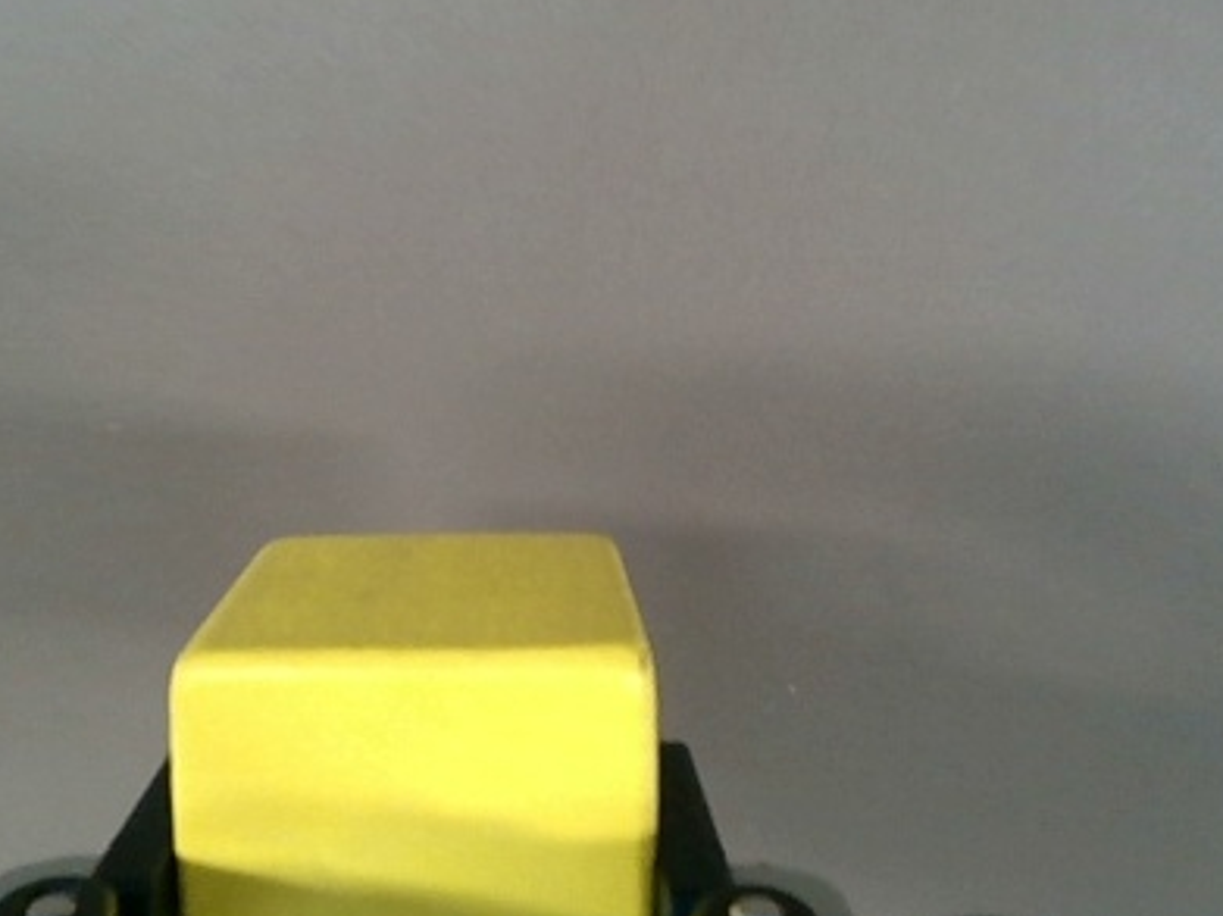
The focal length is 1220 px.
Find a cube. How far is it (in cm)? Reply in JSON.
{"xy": [411, 848], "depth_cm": 12.5}
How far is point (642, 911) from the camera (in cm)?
12.5
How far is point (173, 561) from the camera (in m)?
0.269
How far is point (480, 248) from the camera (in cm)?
25.1
